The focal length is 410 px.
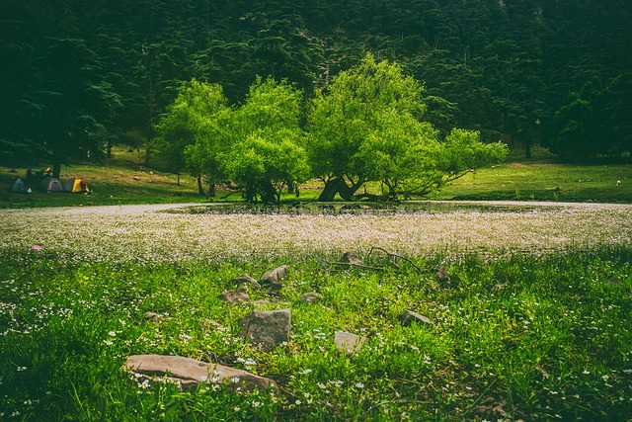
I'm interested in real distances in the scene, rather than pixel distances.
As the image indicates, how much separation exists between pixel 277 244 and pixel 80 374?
412 inches

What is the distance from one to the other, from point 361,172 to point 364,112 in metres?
7.66

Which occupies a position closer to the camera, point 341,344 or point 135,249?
point 341,344

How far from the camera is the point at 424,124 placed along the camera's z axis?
4800 cm

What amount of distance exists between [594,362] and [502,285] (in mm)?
3669

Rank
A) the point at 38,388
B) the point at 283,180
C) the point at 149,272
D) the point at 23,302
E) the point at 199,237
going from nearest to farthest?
the point at 38,388 < the point at 23,302 < the point at 149,272 < the point at 199,237 < the point at 283,180

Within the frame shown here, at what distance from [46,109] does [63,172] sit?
834 cm

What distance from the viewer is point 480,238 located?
16359mm

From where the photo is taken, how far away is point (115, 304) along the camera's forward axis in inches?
283

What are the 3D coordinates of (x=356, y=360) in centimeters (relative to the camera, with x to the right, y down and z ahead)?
(52, 190, 520)

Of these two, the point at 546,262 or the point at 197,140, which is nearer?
the point at 546,262

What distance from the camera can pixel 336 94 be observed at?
45.1m

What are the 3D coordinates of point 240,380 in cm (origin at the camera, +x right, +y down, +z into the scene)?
(-81, 182, 437)

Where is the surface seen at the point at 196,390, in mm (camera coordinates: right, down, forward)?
(-1193, 1788, 4047)

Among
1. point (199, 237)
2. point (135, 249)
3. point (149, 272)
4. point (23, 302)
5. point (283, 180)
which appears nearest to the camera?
point (23, 302)

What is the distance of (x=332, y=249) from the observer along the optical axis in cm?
1339

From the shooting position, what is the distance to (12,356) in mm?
4574

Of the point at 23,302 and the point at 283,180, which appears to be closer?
the point at 23,302

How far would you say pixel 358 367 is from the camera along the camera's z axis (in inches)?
201

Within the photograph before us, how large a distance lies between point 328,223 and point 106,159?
6118 cm

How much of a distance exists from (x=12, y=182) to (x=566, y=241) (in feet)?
167

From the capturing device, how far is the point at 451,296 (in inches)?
318

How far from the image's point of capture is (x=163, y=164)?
65.9 m
